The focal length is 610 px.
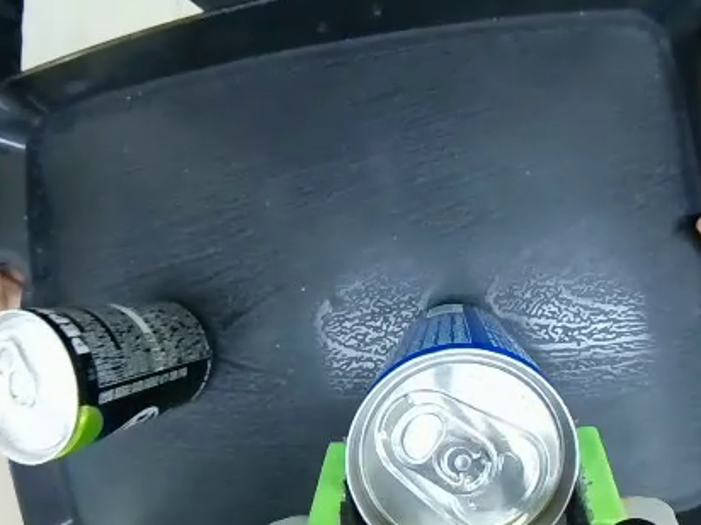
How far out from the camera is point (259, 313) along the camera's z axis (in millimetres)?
358

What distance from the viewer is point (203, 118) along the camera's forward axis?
365 mm

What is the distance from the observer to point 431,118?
343mm

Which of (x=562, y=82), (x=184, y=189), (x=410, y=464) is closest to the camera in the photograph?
(x=410, y=464)

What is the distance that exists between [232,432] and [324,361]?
7.6 cm

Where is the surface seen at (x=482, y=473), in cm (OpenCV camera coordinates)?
(3.1, 5.0, 13.7)

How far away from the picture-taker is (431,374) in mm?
143

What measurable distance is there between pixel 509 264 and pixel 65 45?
5.474 ft

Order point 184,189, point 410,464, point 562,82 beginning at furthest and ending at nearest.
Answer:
point 184,189 → point 562,82 → point 410,464

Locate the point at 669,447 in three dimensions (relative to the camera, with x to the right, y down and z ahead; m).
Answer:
(0.189, 0.109, 0.318)

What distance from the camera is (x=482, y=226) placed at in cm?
33.7

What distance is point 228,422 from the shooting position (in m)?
0.364

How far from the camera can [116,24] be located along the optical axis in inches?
60.98

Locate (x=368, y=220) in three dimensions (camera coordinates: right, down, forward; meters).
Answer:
(0.010, -0.024, 0.348)

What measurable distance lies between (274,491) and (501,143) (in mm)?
249

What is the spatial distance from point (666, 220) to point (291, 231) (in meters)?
0.217

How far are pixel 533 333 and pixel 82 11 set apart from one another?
171.1cm

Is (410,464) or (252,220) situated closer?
(410,464)

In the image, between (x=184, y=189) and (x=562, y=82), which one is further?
(x=184, y=189)

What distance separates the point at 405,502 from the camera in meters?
0.139

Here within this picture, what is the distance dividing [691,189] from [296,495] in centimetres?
30.1

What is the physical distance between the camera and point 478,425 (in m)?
0.139

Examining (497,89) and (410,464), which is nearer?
(410,464)
